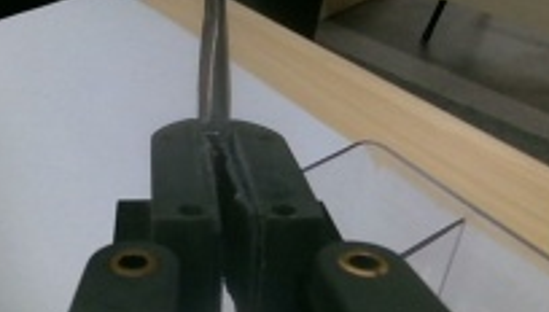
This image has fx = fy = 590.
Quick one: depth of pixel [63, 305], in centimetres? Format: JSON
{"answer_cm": 27.3}
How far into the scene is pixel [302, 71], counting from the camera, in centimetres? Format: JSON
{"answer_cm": 49.3}
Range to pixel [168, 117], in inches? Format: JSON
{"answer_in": 15.6}
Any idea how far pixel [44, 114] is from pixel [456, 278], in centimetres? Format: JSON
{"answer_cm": 29.4}
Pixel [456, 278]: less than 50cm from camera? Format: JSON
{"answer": true}
